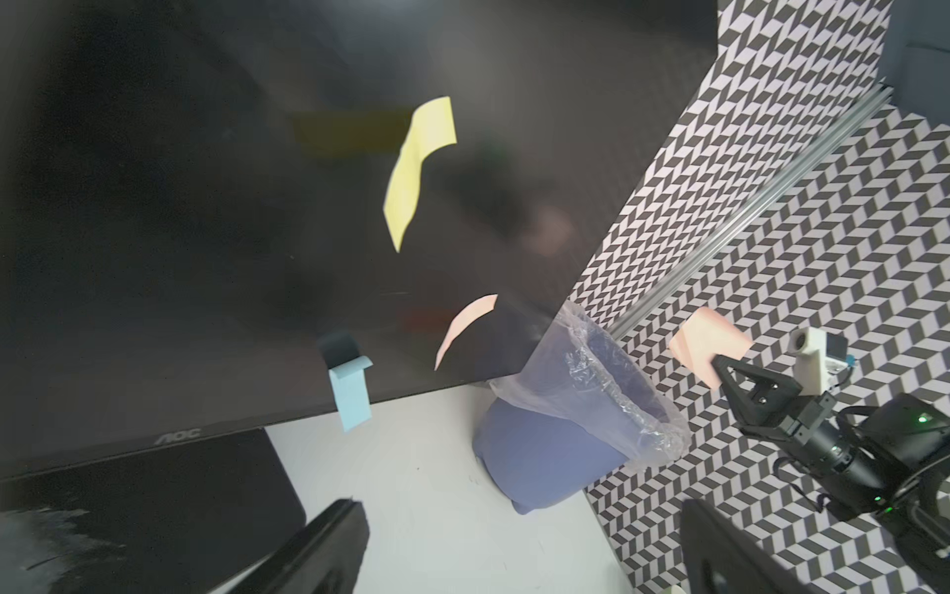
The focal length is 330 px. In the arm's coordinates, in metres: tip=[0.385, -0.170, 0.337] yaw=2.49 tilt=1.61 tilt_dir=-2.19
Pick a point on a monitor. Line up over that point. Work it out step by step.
Monitor: pixel (155, 205)
Going straight down, the gripper lands: below the image
Offset right in the image ~ -0.127 m
Offset up in the image ~ 0.040 m
Image right, in the arm's axes = (cos(yaw), sin(yaw)) = (cos(2.49), sin(2.49)) = (-0.795, 0.606)
Image up, in the arm's axes = (-sin(yaw), cos(yaw)) = (-0.606, -0.795)
Move = offset right * image right + offset up * image up = -0.127 * (-0.795, 0.606) + 0.040 * (-0.606, -0.795) = (0.077, -0.109) m
Target = tip + move = (0.385, -0.170) + (0.077, -0.109) = (0.462, -0.279) m
Distance to move = sqrt(0.077**2 + (-0.109)**2) = 0.133 m
Lined up before the move (within 0.02 m)? 0.133 >= 0.02, so no
